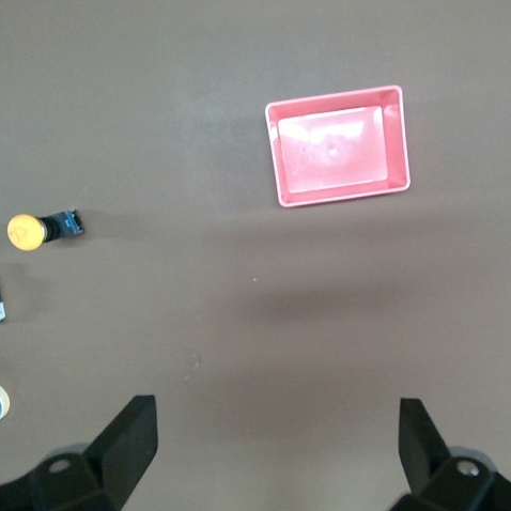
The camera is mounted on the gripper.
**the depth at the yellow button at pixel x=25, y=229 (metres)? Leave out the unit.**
0.440

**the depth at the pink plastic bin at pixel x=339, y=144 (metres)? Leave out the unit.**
0.506

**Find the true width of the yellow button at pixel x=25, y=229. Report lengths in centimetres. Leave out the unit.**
3.9

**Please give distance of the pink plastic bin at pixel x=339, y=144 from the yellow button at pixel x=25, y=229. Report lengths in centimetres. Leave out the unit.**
36.4

